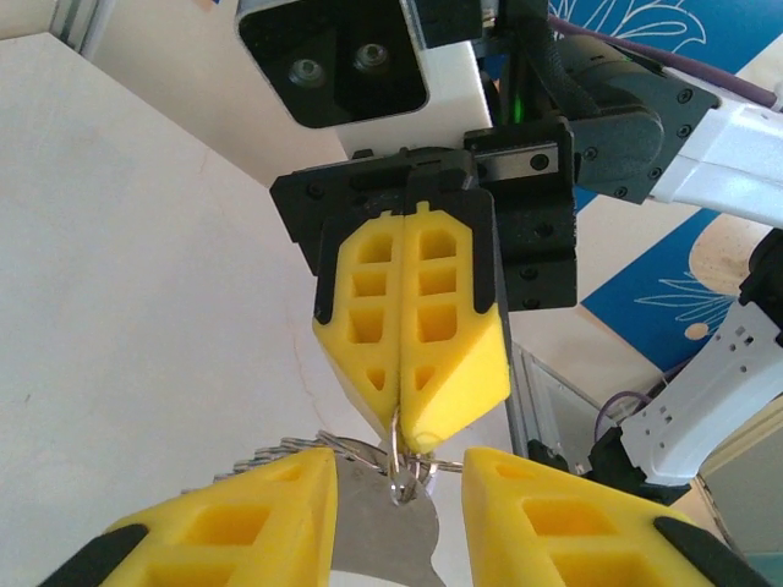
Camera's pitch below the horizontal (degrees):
28°
